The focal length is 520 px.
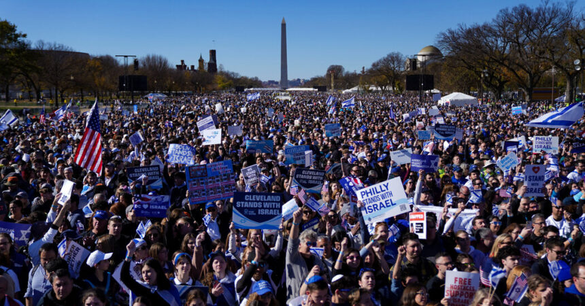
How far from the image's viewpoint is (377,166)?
12273 mm

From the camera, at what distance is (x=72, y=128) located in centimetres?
2466

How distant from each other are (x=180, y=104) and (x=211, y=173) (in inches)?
1745

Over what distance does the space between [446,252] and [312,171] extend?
3.83 meters

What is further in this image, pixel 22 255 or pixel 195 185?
pixel 195 185

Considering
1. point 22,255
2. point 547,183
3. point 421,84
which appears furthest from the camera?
point 421,84

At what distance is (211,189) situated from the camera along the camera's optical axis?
27.8 ft

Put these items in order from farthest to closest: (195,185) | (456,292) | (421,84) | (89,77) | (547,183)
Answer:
(89,77), (421,84), (547,183), (195,185), (456,292)

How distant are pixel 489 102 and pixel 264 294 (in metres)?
54.2

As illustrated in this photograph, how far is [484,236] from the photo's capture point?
6125 millimetres

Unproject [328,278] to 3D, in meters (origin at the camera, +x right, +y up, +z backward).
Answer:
(0.35, -1.24, -5.12)

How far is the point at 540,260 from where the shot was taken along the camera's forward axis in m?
5.23

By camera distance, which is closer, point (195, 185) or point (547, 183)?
point (195, 185)

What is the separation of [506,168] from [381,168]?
272 centimetres

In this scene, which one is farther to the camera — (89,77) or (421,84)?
(89,77)

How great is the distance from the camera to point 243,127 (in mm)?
23531

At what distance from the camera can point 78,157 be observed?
1074 centimetres

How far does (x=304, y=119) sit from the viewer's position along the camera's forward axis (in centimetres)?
2867

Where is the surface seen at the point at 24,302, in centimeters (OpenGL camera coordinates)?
(-280, -156, -543)

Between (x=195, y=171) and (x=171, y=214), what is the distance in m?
1.56

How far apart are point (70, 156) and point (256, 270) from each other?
9.99m

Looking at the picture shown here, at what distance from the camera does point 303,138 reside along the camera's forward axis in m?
17.5

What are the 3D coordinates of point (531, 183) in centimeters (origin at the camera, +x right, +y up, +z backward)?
(418, -53, -906)
